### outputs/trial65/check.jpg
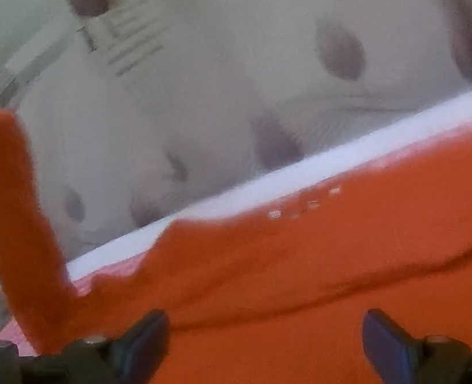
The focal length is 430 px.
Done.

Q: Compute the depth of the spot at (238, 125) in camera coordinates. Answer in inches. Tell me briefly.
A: Maybe 22.2 inches.
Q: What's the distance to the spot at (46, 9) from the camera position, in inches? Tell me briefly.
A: Approximately 22.0 inches.
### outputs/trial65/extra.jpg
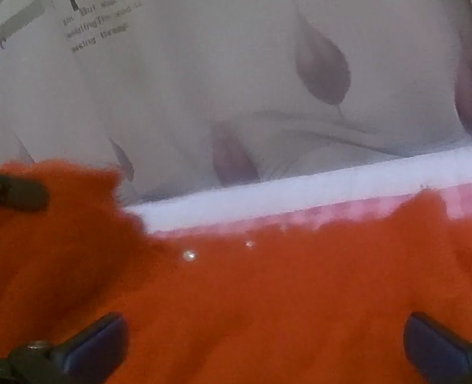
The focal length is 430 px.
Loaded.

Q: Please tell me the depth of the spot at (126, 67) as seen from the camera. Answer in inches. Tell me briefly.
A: 19.0 inches or so.
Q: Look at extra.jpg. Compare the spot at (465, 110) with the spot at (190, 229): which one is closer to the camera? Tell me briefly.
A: Closer: the spot at (465, 110)
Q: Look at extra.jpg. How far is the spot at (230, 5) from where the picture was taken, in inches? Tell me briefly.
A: Roughly 16.3 inches.
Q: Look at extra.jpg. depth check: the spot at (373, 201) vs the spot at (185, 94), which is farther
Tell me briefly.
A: The spot at (185, 94) is further away.
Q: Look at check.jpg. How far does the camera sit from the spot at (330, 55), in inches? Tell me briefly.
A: It's 19.4 inches away.
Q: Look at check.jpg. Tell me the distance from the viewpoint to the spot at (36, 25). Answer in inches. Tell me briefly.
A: Roughly 22.7 inches from the viewpoint.
